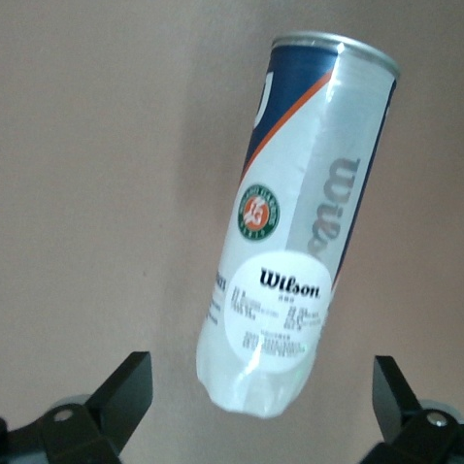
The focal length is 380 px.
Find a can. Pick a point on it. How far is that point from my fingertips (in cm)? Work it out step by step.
Where the fingertips would meet: pixel (262, 377), depth: about 16.4 cm
Can: pixel (329, 84), depth: about 18.3 cm
Ahead = object depth - fingertip depth = 18.3 - 16.4 = 1.9 cm
Right of the fingertips: about 3.1 cm
Down from the fingertips: about -13.5 cm
Straight-line distance = sqrt(ahead^2 + right^2 + down^2) = sqrt(1.9^2 + 3.1^2 + (-13.5)^2) = 14.0 cm
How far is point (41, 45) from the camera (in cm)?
22.9
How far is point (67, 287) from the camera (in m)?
0.259
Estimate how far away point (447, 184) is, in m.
0.275
